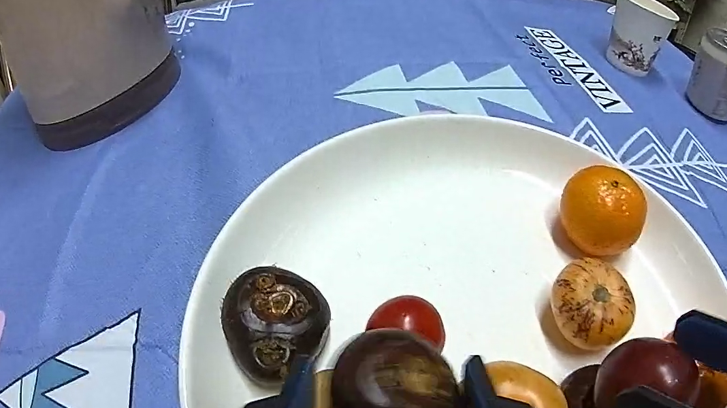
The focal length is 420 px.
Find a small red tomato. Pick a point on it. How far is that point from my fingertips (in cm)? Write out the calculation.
Where the fingertips would meet: at (389, 369), depth: about 13.1 cm
Small red tomato: at (412, 314), depth: about 15.5 cm
Forward = object depth - fingertip depth = 15.5 - 13.1 = 2.4 cm
Right of the fingertips: about 0.9 cm
Down from the fingertips: about -1.4 cm
Straight-line distance = sqrt(forward^2 + right^2 + down^2) = sqrt(2.4^2 + 0.9^2 + (-1.4)^2) = 2.9 cm
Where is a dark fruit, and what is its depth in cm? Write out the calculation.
Position in the image: (276, 317)
Opposite edges: (232, 353), (313, 285)
Apparent size = sqrt((313 - 232)^2 + (353 - 285)^2) = 106 px
Real size: about 4.2 cm
Depth = focal length * real size / apparent size = 420 * 4.2 / 106 = 16.6 cm
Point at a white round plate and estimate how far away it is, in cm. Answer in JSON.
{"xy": [439, 207], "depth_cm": 22.3}
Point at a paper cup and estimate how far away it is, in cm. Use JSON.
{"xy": [643, 22], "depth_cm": 31.4}
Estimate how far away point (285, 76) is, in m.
0.321
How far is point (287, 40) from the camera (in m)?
0.360
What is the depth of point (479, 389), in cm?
10.1
